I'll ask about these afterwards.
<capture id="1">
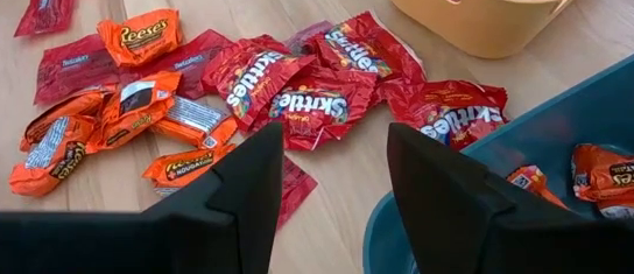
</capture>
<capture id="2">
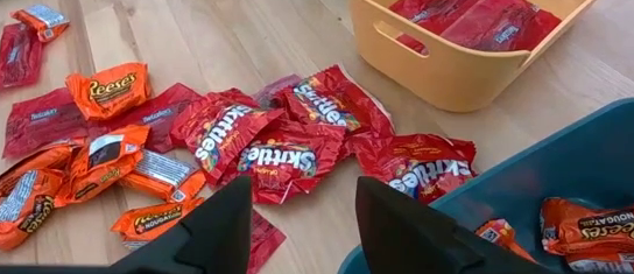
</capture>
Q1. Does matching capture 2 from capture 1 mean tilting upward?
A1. Yes.

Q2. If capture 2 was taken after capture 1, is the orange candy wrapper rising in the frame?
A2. No.

